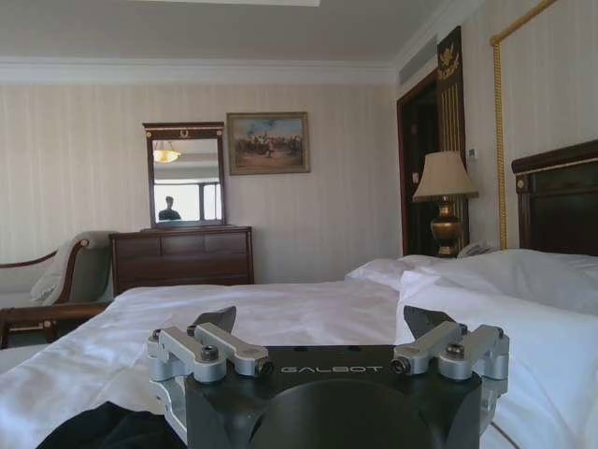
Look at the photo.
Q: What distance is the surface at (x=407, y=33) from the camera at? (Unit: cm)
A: 323.4 cm
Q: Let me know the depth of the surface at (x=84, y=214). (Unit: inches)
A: 134.9 in
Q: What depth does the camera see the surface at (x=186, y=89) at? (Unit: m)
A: 3.557 m
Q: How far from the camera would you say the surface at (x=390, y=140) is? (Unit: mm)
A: 3862 mm
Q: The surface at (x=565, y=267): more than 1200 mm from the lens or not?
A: no
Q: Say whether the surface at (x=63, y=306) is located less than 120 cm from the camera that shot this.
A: no
